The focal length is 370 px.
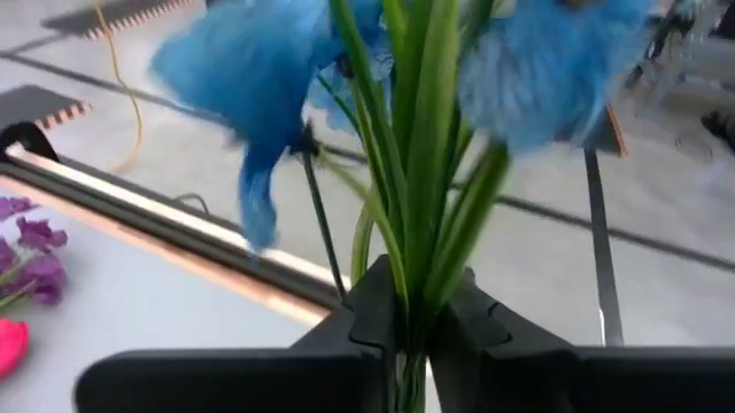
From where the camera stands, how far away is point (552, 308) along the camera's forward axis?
1.54m

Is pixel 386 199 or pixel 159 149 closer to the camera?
pixel 386 199

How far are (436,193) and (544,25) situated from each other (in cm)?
3.8

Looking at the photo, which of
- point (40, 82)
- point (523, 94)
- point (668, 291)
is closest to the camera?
point (523, 94)

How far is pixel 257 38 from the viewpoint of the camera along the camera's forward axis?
0.08m

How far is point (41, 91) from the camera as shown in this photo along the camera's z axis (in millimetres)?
2225

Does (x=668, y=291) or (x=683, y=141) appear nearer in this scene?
(x=668, y=291)

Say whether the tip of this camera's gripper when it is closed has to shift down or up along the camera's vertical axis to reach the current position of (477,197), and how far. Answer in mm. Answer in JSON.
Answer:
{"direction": "up", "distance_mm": 22}

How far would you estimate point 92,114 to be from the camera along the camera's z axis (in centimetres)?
211.8

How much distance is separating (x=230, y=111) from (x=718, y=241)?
2717mm

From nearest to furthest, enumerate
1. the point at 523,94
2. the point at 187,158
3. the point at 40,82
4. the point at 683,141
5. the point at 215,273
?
the point at 523,94
the point at 215,273
the point at 187,158
the point at 40,82
the point at 683,141

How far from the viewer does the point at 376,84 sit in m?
0.08

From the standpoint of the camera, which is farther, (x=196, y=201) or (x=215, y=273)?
(x=196, y=201)

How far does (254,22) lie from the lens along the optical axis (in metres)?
0.08

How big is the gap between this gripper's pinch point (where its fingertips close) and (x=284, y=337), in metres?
0.27

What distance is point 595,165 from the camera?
2.41 meters

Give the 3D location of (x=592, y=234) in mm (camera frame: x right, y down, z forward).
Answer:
(1139, 114, 1913)

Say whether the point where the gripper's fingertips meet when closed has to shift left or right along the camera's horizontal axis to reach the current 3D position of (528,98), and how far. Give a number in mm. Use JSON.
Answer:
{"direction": "right", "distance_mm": 19}

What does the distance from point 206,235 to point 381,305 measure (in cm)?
37.9

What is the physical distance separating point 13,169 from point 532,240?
184.6 centimetres

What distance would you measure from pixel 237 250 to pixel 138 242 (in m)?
0.11

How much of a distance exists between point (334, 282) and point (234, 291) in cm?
10.1

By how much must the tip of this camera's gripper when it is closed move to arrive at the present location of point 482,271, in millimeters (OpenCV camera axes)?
(476, 241, 1526)

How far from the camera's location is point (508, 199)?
2047 mm

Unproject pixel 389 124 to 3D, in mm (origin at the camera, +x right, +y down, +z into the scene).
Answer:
(4, -19, 82)

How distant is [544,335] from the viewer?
0.06 m

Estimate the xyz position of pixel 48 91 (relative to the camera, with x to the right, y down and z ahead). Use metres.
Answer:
(-1.969, -0.739, 2.228)
